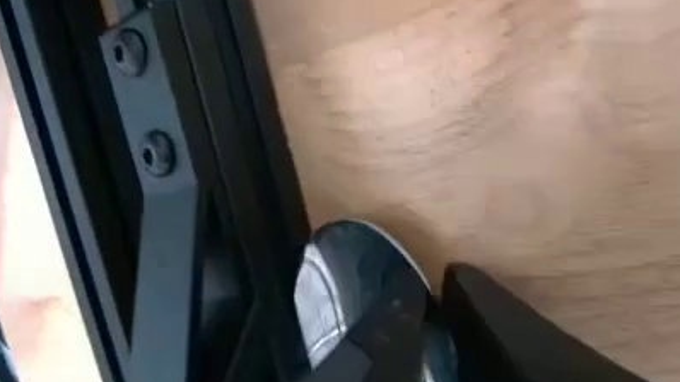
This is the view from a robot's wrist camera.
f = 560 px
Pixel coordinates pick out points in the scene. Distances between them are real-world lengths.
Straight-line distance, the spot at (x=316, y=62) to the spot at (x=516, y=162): 0.042 meters.
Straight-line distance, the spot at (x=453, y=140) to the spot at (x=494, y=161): 0.008 meters.
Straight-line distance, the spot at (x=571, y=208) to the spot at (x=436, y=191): 0.023 meters.
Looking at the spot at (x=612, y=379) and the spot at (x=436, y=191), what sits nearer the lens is the spot at (x=612, y=379).
